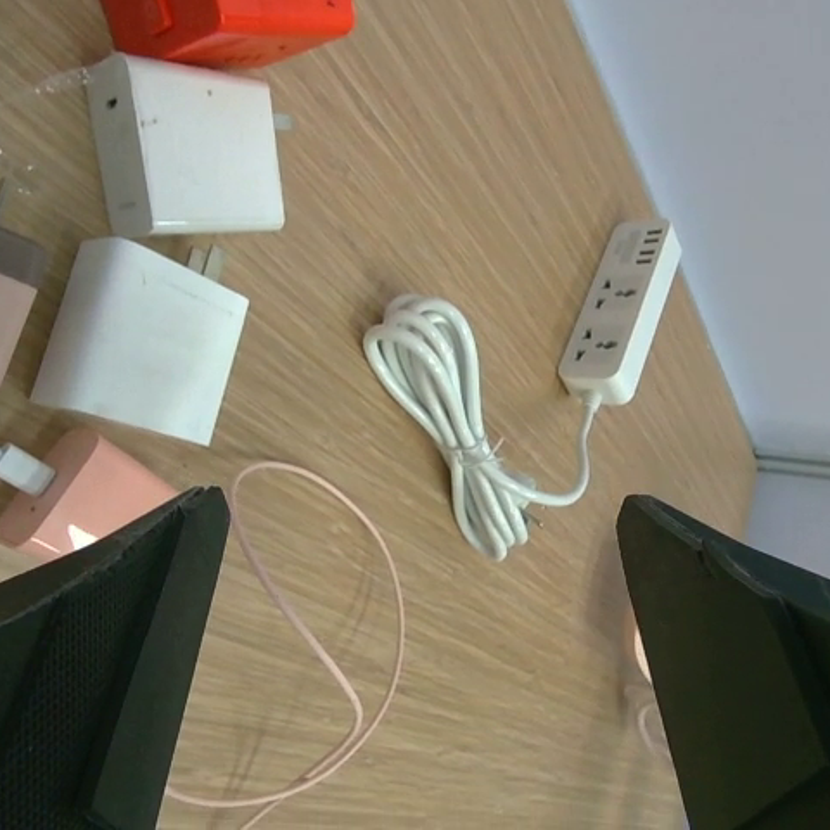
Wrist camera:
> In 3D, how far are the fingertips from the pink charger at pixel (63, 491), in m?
The pink charger at pixel (63, 491) lies roughly 0.122 metres from the fingertips.
